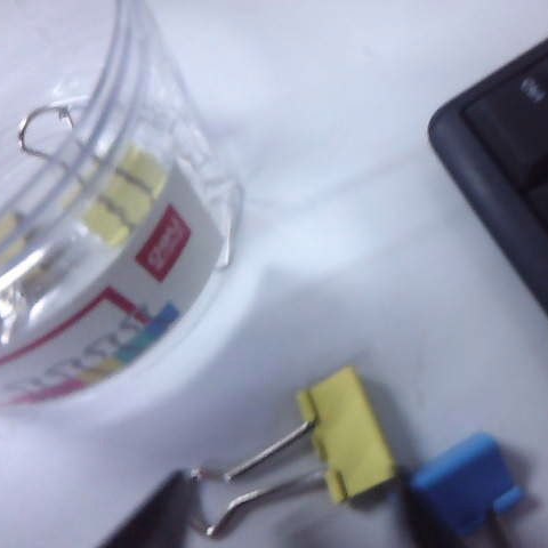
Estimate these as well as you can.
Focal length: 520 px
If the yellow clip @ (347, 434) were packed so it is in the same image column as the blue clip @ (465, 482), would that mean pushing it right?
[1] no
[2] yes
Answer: 2
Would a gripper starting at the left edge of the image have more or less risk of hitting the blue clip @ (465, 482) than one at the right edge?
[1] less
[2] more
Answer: 1
